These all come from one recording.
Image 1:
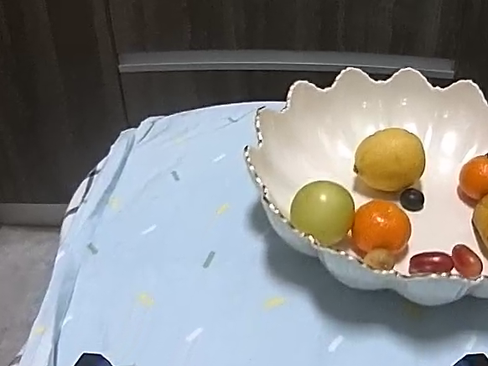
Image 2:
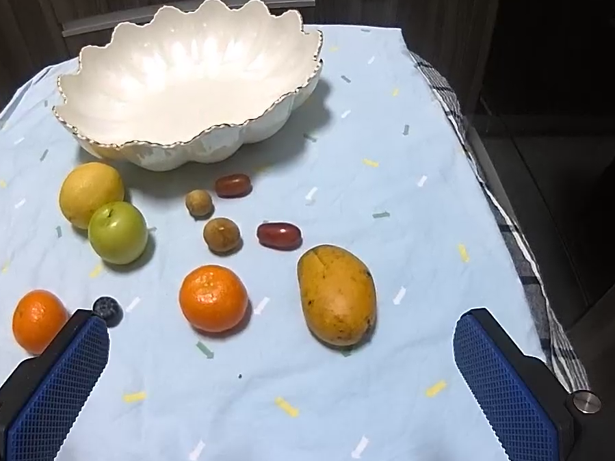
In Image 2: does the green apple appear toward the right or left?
Left
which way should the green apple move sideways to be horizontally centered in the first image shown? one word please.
Left
